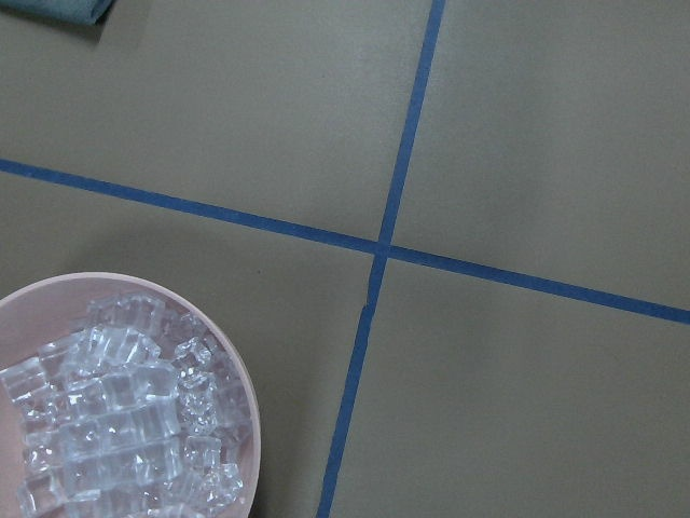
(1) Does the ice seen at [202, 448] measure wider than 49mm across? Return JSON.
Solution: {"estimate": false}
